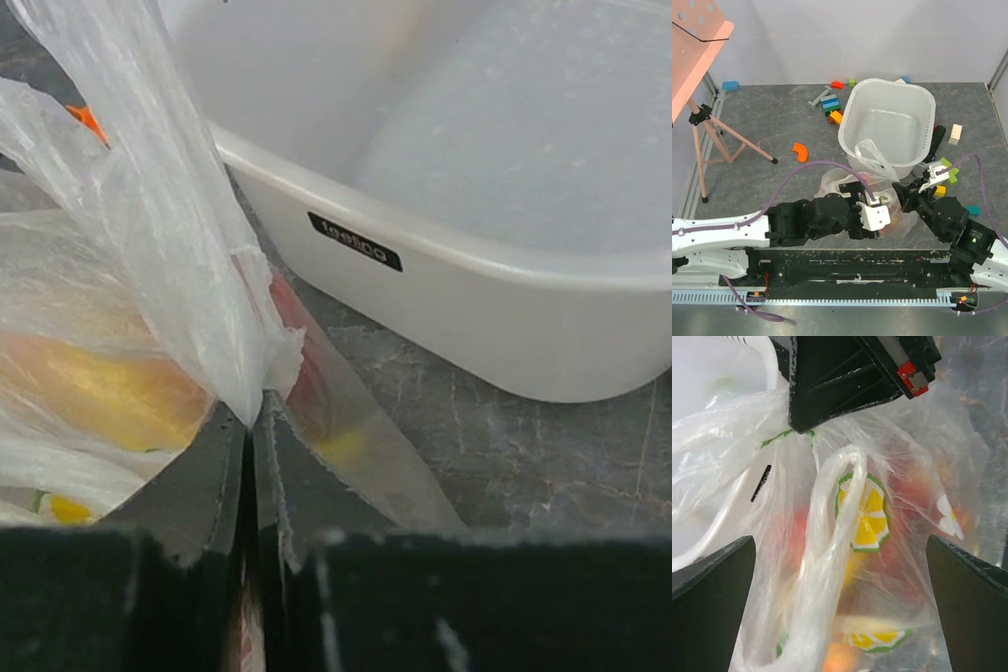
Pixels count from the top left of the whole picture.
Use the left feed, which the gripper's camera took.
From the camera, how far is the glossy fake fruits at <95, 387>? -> 189 mm
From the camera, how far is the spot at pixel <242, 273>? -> 127 mm
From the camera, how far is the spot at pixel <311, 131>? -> 404 mm
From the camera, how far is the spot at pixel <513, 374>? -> 313 mm
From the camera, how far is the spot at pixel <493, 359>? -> 305 mm
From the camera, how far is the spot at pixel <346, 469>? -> 328 mm
